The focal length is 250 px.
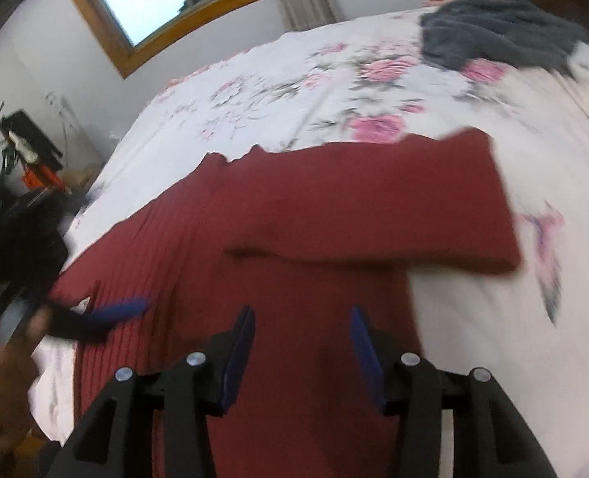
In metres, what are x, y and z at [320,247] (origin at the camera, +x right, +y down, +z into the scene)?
(0.025, 0.008, 0.241)

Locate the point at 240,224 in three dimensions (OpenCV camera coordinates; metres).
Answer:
(-0.066, -0.018, 0.305)

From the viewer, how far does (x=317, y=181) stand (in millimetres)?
298

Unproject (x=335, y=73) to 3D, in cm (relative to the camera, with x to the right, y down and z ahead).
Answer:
(9.5, -40.6, 50.8)

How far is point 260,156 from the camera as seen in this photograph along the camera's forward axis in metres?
0.392

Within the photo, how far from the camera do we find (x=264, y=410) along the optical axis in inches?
6.81

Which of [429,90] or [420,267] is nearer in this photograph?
[420,267]

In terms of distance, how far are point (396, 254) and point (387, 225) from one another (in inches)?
1.29

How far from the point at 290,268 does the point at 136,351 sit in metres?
0.231

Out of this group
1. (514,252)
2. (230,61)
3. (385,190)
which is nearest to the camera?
(514,252)

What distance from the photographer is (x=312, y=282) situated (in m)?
0.224

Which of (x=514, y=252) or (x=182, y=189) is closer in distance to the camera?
(x=514, y=252)

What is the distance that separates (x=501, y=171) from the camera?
0.205 metres

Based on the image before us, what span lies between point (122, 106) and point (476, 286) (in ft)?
8.449

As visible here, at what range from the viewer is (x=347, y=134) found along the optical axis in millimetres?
344

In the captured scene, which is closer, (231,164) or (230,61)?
(231,164)

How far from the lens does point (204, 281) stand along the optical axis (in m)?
0.273

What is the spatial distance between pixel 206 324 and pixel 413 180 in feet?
0.866

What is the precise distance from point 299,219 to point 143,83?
7.112 ft

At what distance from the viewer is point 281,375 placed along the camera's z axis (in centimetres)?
18.6

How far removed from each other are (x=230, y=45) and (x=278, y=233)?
5.875 ft

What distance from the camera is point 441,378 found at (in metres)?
0.067

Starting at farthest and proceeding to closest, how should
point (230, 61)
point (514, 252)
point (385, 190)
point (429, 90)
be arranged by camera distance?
1. point (230, 61)
2. point (429, 90)
3. point (385, 190)
4. point (514, 252)
